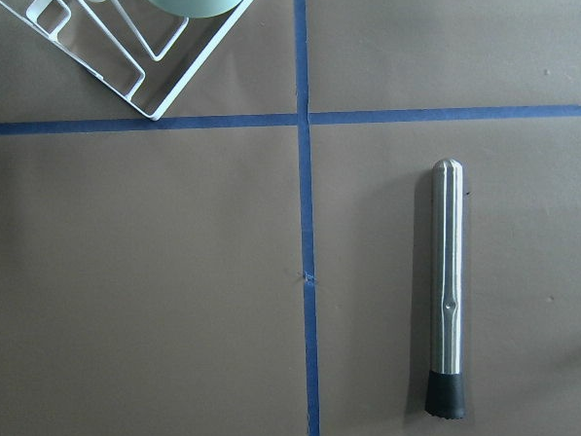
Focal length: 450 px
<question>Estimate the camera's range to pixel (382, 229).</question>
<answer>38.2 cm</answer>
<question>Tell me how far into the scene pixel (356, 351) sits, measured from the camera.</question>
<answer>38.2 cm</answer>
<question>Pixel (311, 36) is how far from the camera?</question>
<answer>37.8 cm</answer>
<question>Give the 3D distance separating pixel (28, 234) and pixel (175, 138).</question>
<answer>14.5 cm</answer>
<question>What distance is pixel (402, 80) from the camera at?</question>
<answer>38.0 cm</answer>
